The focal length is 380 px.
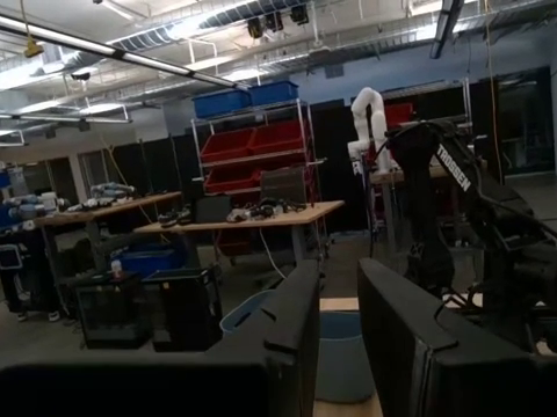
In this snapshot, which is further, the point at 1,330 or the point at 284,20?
the point at 284,20

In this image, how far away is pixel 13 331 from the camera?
335.7 cm

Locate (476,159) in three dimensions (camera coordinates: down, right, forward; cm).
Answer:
(-8.4, 33.7, 61.9)

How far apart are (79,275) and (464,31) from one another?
4976 millimetres

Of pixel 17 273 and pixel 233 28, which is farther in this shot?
pixel 233 28

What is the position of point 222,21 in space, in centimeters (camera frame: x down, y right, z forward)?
(-181.8, -54.1, 367.6)

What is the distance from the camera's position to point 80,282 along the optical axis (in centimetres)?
286.7

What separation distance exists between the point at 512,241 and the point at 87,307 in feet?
9.910

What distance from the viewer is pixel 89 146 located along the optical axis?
542.4 cm

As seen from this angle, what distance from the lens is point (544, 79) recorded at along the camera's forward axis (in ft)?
14.087

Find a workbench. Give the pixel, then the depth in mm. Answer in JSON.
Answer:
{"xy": [234, 224], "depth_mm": 2811}

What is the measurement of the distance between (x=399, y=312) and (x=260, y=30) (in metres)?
4.516

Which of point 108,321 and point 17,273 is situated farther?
point 17,273

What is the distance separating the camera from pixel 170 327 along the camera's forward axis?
2.580 m

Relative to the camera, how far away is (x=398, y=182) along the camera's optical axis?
9.121ft

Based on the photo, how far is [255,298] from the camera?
769mm

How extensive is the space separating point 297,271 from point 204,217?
3088 mm

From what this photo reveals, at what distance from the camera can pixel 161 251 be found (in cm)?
323.9
